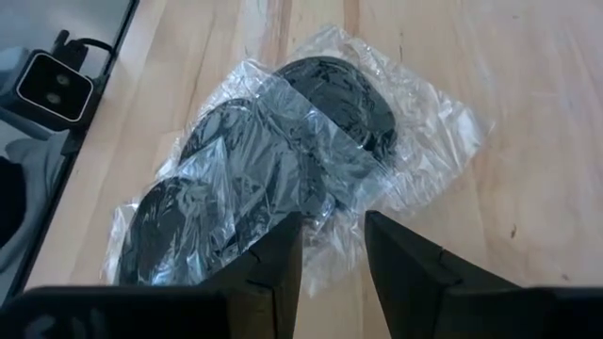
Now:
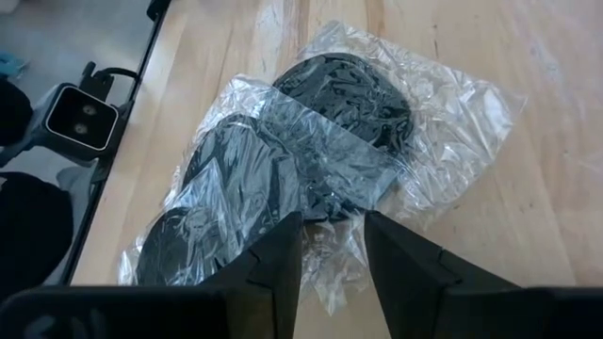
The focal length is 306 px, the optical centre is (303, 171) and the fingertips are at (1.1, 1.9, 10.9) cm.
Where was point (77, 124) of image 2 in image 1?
[49, 93]
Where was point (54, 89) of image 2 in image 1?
[20, 54]
